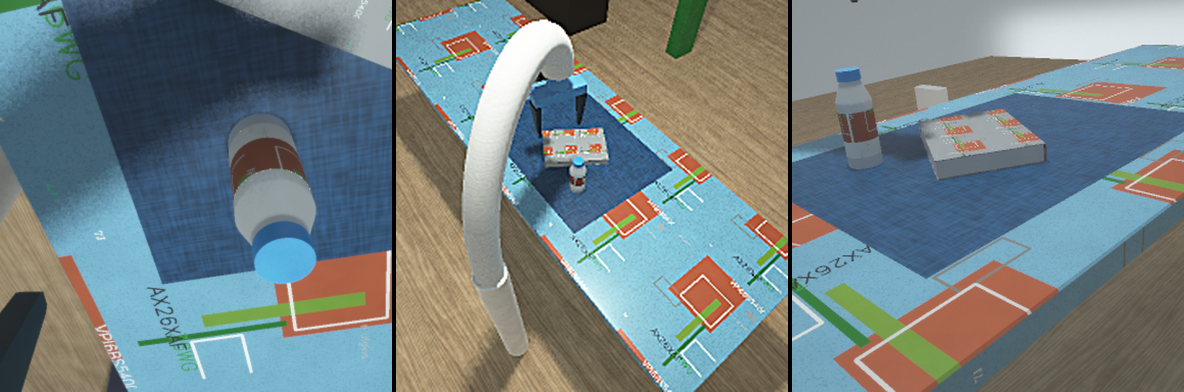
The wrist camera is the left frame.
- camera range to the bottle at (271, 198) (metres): 0.23
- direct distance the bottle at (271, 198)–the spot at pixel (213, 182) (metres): 0.11
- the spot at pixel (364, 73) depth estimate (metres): 0.29
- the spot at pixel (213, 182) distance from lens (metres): 0.34
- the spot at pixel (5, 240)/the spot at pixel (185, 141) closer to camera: spot at pixel (185, 141)
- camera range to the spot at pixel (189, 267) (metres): 0.39
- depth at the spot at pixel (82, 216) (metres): 0.36
